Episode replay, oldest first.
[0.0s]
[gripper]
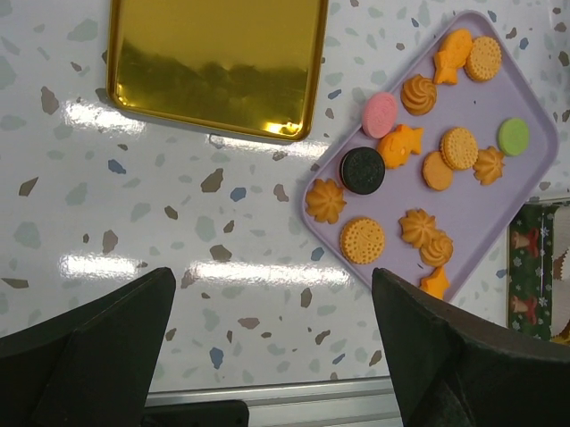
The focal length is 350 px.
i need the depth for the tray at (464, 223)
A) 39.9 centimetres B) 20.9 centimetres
A

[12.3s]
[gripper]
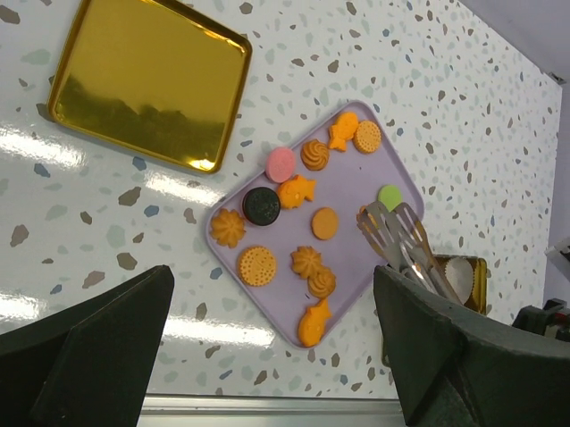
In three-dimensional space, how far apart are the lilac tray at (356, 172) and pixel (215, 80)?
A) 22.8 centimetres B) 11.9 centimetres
A

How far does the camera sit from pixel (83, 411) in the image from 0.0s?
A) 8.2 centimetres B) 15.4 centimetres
A

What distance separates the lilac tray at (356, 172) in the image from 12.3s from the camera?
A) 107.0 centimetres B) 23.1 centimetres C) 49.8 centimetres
C

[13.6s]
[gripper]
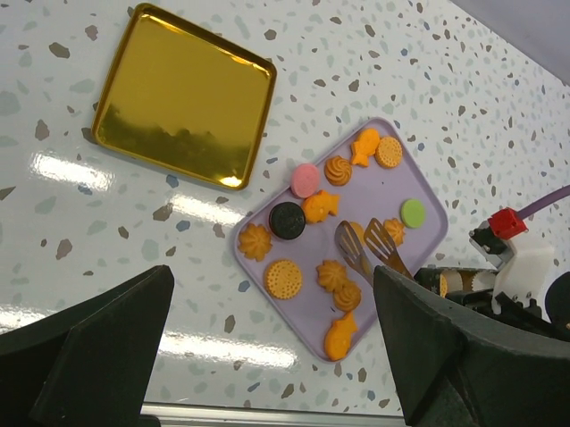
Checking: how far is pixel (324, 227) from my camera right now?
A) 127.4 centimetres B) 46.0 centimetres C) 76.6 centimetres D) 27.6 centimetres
B

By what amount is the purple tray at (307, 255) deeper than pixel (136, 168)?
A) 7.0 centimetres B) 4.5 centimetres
A

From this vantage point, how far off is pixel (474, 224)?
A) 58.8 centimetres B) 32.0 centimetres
A

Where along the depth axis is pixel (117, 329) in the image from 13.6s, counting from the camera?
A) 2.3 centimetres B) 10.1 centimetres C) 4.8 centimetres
B

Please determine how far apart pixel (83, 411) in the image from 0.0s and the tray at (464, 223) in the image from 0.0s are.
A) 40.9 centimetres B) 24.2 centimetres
A

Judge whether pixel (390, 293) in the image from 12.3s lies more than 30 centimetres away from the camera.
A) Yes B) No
B

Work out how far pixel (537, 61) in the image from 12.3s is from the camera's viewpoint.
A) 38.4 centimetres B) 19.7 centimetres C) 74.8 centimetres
C

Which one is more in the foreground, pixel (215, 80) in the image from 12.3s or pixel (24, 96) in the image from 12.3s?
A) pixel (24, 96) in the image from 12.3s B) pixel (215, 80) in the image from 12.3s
A

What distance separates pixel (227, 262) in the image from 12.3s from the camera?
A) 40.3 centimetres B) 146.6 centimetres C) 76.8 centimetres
A

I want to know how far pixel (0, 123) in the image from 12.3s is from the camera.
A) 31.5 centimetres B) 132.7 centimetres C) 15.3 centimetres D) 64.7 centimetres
A

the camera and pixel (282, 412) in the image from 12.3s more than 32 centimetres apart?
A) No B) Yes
B

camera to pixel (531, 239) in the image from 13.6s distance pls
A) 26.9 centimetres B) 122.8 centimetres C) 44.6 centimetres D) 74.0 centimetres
A

